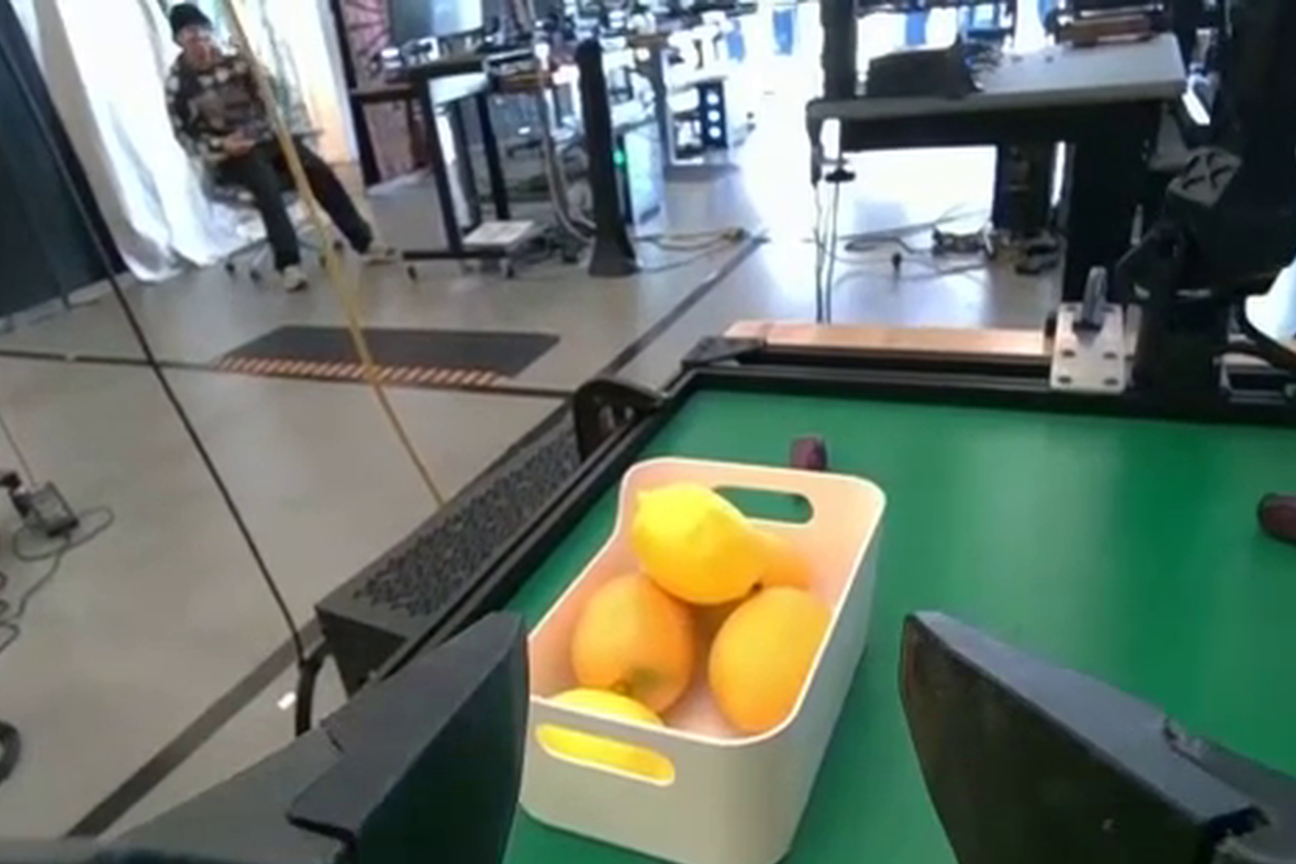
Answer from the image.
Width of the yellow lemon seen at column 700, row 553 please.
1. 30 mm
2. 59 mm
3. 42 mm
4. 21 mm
2
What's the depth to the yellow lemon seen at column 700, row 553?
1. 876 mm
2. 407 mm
2
